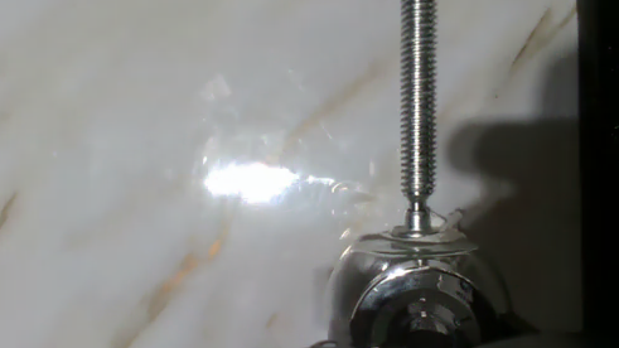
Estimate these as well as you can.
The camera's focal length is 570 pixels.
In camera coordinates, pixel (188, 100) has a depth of 11.4in.
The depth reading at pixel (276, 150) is 11.2in.
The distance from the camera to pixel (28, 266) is 11.6in.
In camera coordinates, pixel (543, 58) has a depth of 10.9in.
